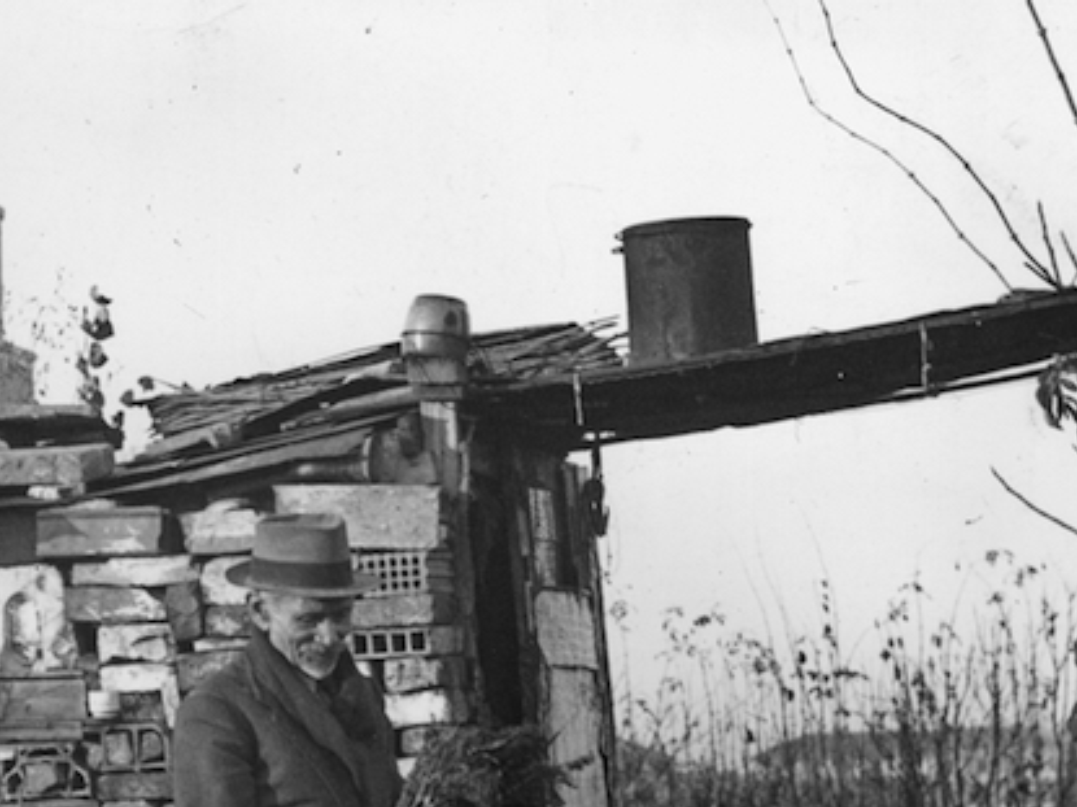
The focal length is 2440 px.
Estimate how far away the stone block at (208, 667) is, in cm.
862.5
